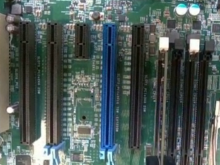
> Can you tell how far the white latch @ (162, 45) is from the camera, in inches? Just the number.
6.5
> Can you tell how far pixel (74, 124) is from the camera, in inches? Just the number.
7.7
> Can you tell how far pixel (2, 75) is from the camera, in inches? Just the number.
7.5
